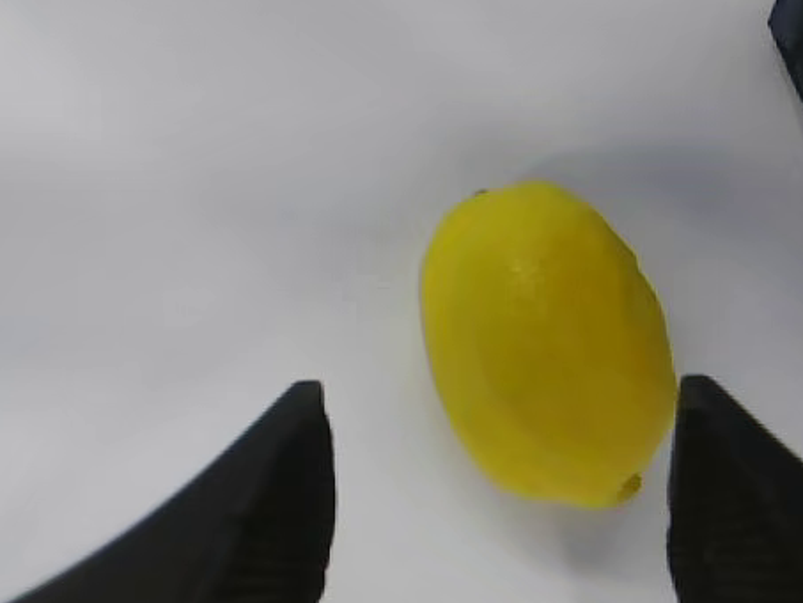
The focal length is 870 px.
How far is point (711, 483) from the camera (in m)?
0.100
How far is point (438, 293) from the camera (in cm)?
18.6
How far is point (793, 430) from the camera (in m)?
0.227
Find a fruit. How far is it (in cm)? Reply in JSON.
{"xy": [548, 343], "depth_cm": 16.8}
